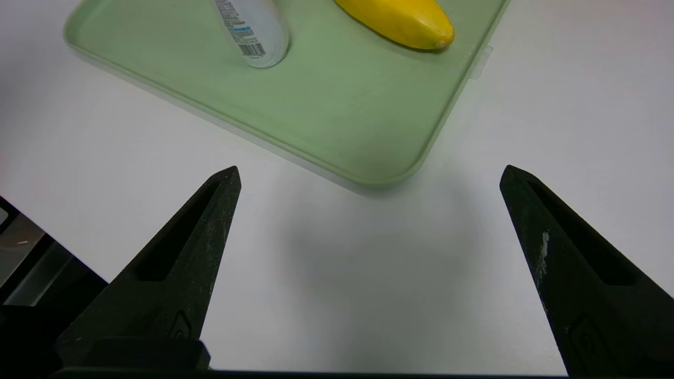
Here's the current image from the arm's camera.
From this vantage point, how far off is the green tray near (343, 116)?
Roughly 24.9 cm.
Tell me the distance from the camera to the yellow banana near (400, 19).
Roughly 23.4 cm.
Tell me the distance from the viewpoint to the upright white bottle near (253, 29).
Roughly 24.1 cm.
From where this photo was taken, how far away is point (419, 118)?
Roughly 23.6 cm.
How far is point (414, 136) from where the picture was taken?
Roughly 23.2 cm.
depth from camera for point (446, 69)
Roughly 24.5 cm.
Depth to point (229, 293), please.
Roughly 22.4 cm.
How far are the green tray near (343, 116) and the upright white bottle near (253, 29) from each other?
Roughly 8.8 cm.
